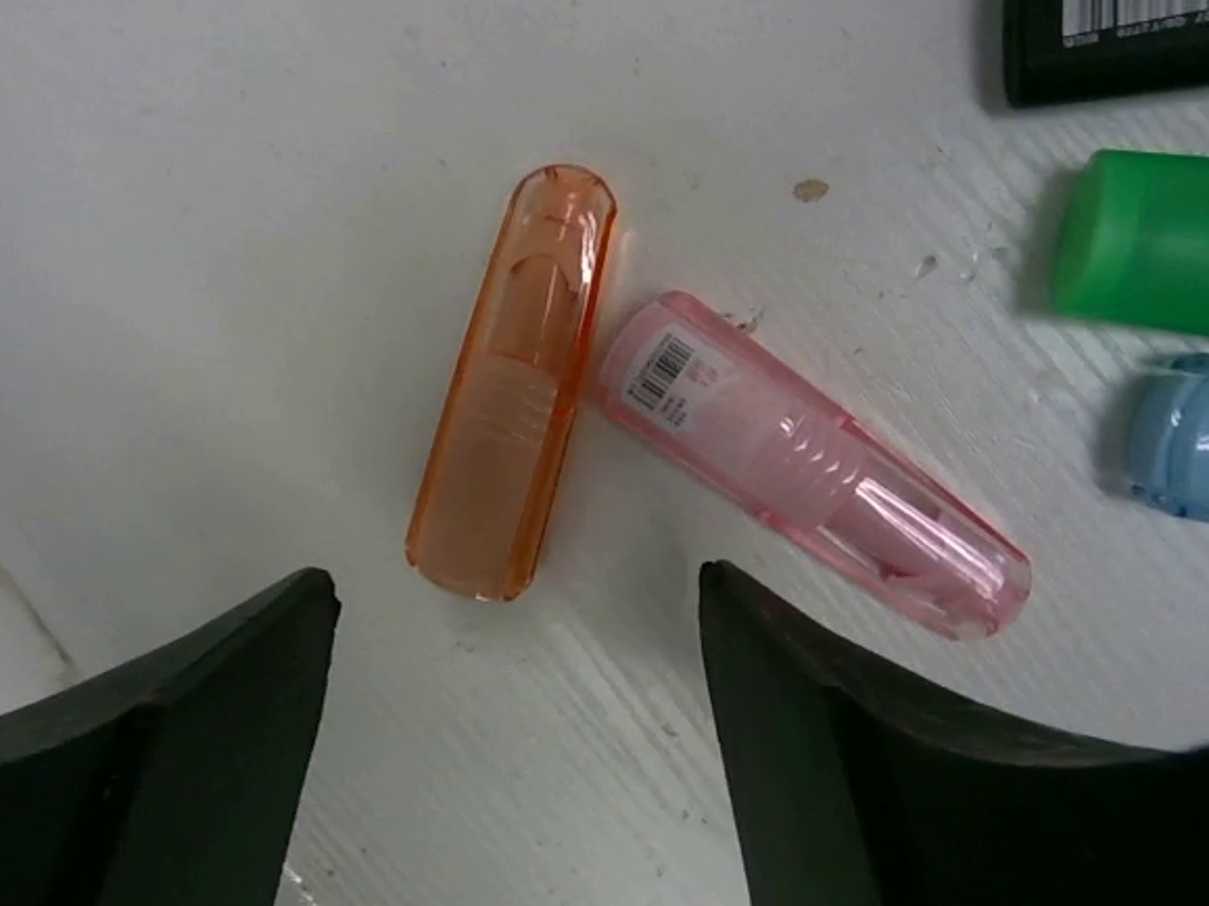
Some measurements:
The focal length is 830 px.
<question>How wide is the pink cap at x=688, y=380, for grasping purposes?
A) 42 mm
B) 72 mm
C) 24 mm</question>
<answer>C) 24 mm</answer>
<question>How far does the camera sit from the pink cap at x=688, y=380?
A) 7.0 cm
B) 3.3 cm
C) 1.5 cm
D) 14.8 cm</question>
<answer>D) 14.8 cm</answer>
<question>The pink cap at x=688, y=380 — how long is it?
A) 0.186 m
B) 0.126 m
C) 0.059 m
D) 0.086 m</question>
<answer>D) 0.086 m</answer>
